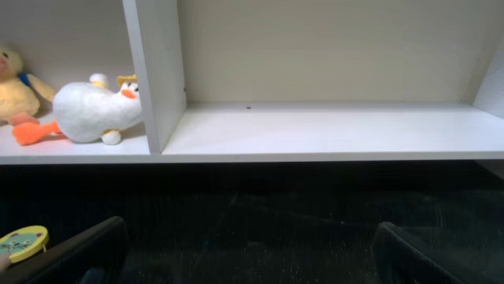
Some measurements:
1. Is the white duck plush at pixel (95, 111) left or right of the gripper, and by how much? Report lengths in mm. Digits only. Positive means left.
192
2. Tell me the distance from the viewpoint to the yellow duck at pixel (20, 103). Report lengths in mm. Digits only.
374
3. For alignment with the yellow duck at pixel (20, 103), would you move the gripper left or right?
left
4. Given the gripper's current pointing direction, how far ahead of the fingertips is the white duck plush at pixel (95, 111)? Report lengths in mm. Digits only.
215
